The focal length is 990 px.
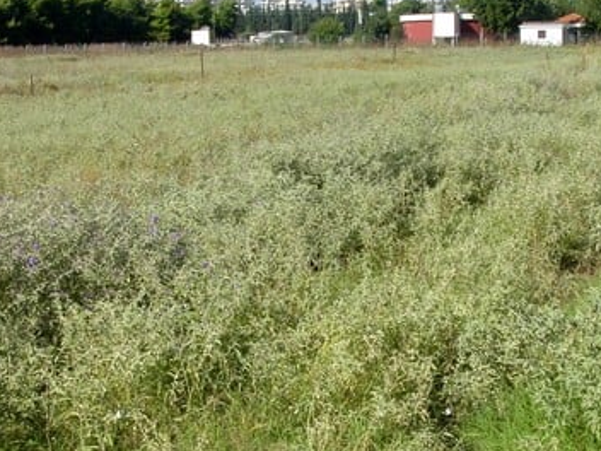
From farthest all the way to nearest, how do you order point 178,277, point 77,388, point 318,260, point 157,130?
point 157,130
point 318,260
point 178,277
point 77,388

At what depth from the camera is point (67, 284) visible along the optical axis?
5749 mm

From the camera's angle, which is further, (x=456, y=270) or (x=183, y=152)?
(x=183, y=152)

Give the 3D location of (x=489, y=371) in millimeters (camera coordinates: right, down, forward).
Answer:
(875, 677, 4592)

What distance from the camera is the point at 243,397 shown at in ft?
15.2

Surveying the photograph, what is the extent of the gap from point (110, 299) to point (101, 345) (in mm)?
971

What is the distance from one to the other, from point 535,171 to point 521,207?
2.68m

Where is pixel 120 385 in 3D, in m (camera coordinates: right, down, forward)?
(-0.79, 0.70, 4.40)

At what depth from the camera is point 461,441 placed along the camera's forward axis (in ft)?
14.3

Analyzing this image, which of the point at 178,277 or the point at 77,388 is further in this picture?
the point at 178,277

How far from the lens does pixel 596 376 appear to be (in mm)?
3998

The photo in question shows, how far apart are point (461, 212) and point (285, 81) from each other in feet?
75.2

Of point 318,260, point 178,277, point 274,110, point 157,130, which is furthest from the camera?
point 274,110

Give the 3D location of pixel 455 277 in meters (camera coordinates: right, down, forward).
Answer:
(0.98, 0.33, 6.27)

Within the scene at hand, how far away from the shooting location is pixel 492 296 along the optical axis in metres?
5.22

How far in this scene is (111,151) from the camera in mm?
13993

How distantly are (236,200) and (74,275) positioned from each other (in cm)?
245

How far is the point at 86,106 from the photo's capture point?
2207 cm

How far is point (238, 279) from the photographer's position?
17.6 feet

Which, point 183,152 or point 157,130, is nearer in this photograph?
point 183,152

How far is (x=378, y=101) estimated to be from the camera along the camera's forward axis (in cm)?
2181

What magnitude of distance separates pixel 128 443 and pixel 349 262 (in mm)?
3331

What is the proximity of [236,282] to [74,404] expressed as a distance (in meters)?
1.22
